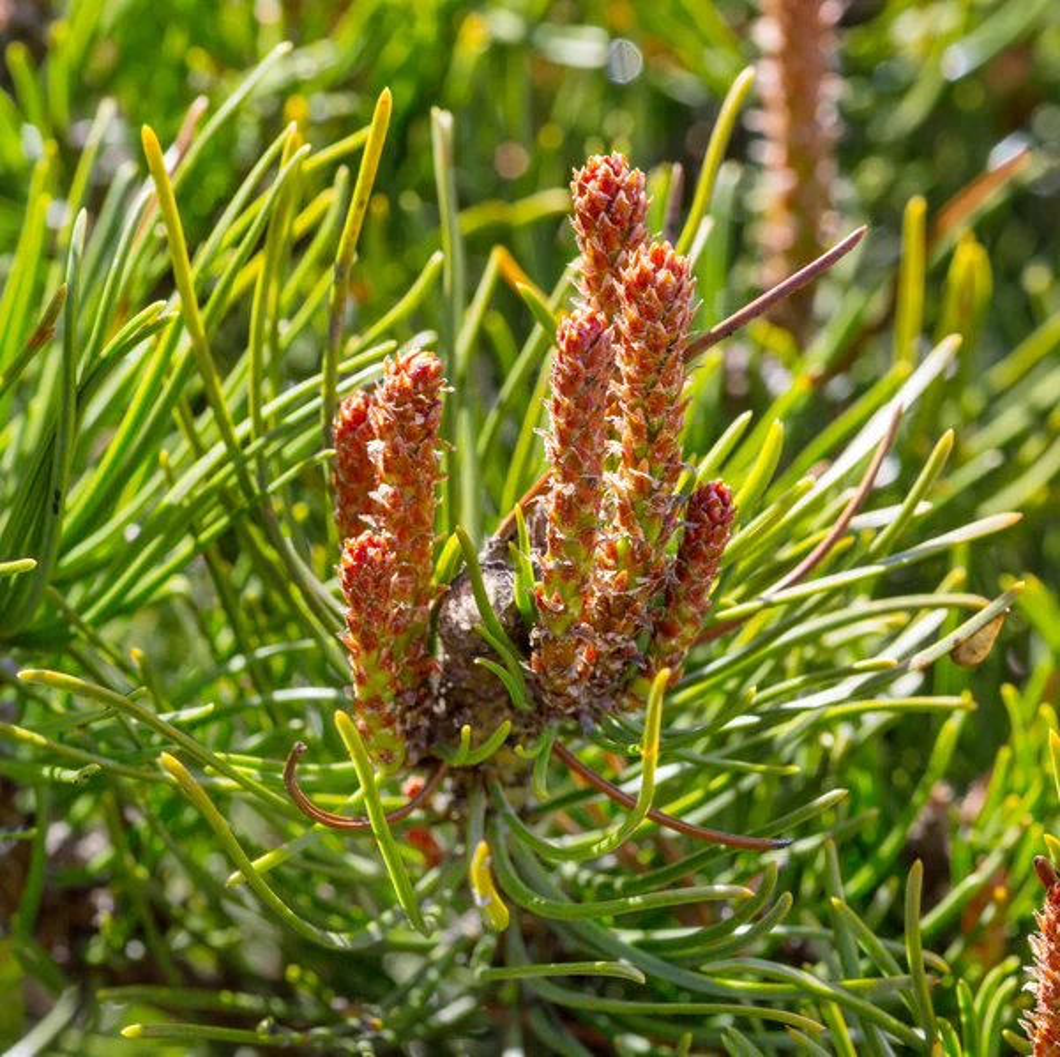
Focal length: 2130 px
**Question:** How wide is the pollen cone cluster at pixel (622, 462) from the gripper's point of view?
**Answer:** For the pollen cone cluster at pixel (622, 462), the width is 19 millimeters.

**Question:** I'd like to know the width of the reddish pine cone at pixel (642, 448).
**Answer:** Width-wise, the reddish pine cone at pixel (642, 448) comes in at 7 millimeters.

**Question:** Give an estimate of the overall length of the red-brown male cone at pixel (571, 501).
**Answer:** The real-world length of the red-brown male cone at pixel (571, 501) comes to approximately 41 millimeters.

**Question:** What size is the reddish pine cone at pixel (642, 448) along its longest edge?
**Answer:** Tip to tip, the reddish pine cone at pixel (642, 448) measures about 46 millimeters.

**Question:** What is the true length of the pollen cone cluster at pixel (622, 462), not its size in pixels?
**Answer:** Based on the photo, the length of the pollen cone cluster at pixel (622, 462) is estimated at 56 millimeters.

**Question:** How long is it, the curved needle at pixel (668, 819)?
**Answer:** The true length of the curved needle at pixel (668, 819), not its pixel size, is 27 millimeters.

